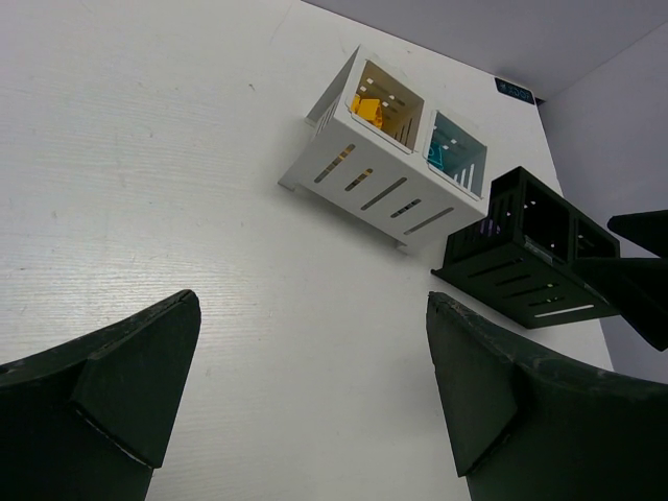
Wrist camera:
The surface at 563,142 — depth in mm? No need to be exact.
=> 815 millimeters.
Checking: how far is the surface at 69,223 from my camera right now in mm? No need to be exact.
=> 352 millimeters.
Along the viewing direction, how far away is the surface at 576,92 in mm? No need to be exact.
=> 797 millimeters.
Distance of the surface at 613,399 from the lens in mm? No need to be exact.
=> 53 millimeters.
